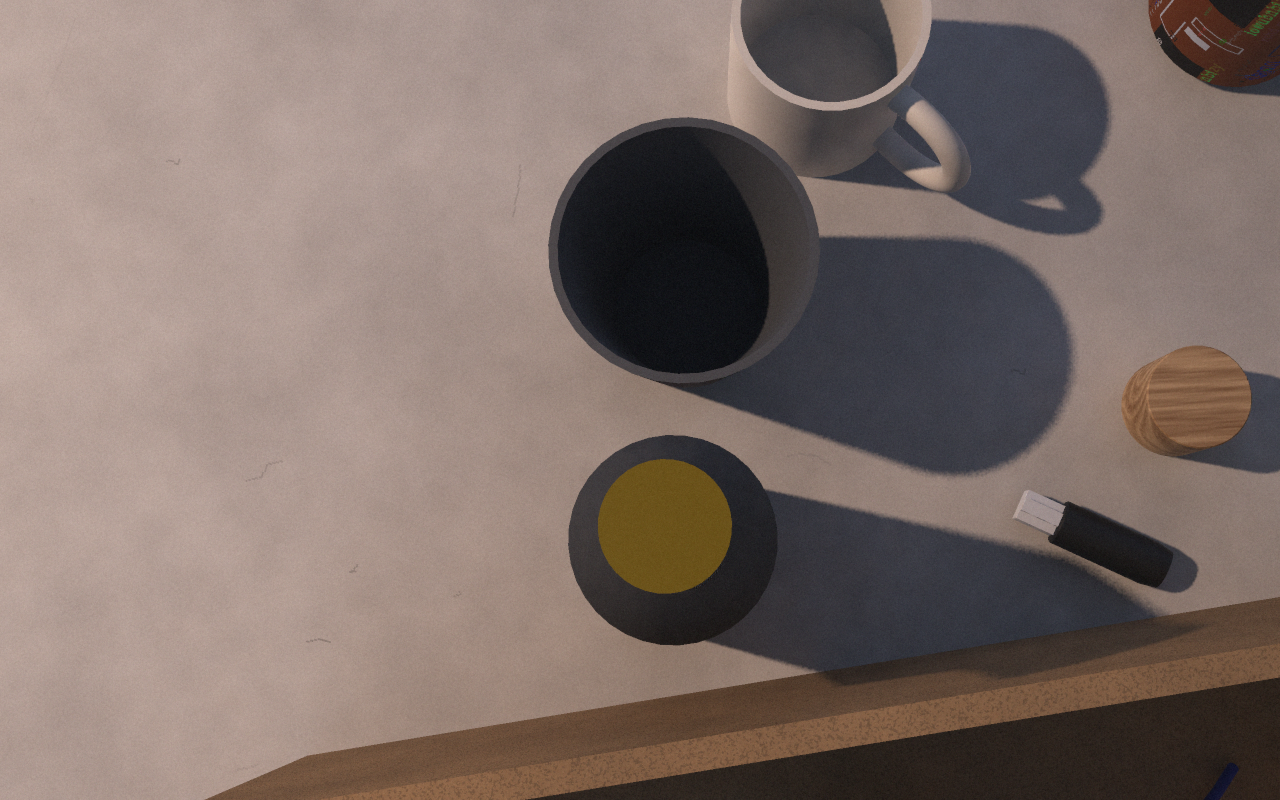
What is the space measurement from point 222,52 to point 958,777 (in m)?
0.401

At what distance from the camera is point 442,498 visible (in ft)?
1.850

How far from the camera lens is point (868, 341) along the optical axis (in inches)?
22.23

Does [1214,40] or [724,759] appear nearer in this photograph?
[724,759]

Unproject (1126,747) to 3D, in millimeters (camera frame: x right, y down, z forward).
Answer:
(178, 127, 539)

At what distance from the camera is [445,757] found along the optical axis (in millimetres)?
448

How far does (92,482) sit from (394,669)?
139 millimetres

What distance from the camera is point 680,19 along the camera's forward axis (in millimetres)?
584

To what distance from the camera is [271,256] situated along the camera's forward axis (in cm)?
57.9

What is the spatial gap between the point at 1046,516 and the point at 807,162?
0.159 meters

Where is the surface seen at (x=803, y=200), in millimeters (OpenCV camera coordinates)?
(52, -63, 465)

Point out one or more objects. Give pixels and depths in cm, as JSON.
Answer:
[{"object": "plug", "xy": [1096, 538], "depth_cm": 53.7}, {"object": "cylinder", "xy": [1187, 401], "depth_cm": 52.4}]

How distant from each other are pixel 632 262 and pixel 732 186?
7.2 cm

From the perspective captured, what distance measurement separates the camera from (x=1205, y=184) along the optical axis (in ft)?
1.860

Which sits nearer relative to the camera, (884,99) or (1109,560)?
(884,99)

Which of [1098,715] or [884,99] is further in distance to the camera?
[1098,715]

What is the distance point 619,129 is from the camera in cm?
57.9

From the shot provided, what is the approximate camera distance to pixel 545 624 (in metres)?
0.556
